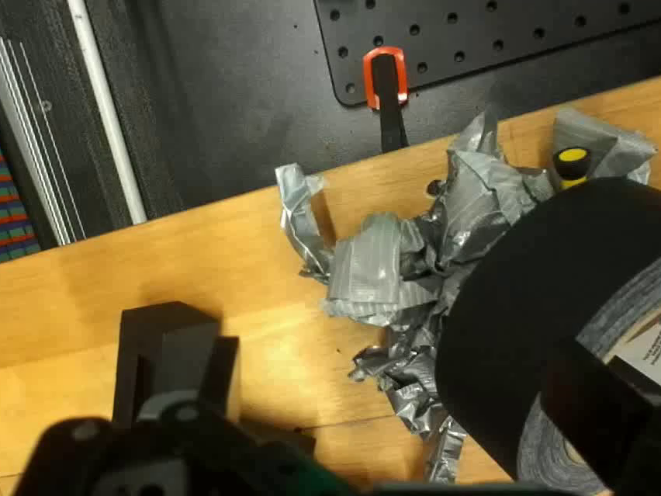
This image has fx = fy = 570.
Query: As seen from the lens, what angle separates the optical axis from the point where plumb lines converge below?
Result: 14 degrees.
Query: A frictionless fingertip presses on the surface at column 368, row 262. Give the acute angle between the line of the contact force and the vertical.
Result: 22 degrees.
